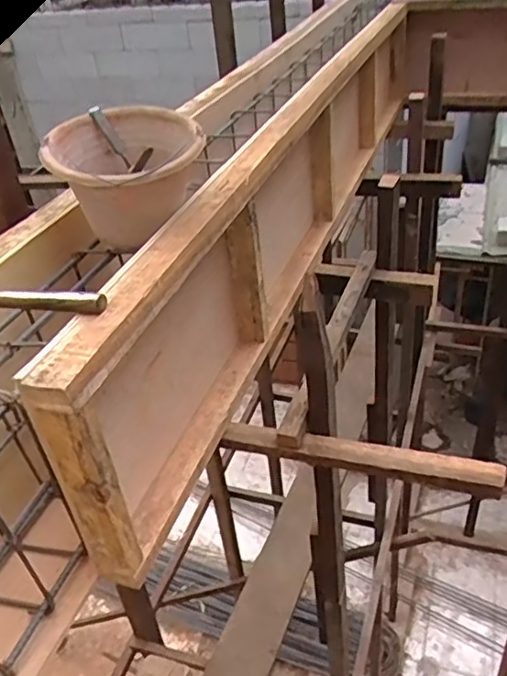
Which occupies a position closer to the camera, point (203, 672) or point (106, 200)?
point (106, 200)

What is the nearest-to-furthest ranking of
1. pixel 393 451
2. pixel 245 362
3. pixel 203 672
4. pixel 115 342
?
pixel 115 342 < pixel 393 451 < pixel 245 362 < pixel 203 672

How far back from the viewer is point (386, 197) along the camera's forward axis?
1.461 meters

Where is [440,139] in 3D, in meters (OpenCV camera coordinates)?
(0.733, -0.775, 2.391)

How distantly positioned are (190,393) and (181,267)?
292 millimetres

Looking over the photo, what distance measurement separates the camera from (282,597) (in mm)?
2004

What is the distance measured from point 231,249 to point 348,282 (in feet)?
1.484

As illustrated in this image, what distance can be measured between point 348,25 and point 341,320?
172.6 centimetres

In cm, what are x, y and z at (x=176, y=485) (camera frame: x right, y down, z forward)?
(-12.8, 24.5, 100.2)

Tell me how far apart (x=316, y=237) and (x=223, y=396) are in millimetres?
667

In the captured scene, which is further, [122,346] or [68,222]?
[68,222]

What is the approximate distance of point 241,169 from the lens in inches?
44.04

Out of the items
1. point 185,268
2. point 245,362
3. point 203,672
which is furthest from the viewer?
point 203,672

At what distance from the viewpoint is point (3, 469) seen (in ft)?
3.083

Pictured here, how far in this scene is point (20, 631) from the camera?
84.0 centimetres

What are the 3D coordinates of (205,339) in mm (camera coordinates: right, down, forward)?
(-90, 4, 1149)

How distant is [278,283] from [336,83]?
1.752 feet

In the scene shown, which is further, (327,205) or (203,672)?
(203,672)

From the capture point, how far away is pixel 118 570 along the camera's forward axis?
0.874 meters

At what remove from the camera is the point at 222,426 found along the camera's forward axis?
44.26 inches

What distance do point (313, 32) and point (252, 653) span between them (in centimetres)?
208.1

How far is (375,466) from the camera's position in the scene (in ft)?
3.446

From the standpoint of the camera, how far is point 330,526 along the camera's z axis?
1323 mm
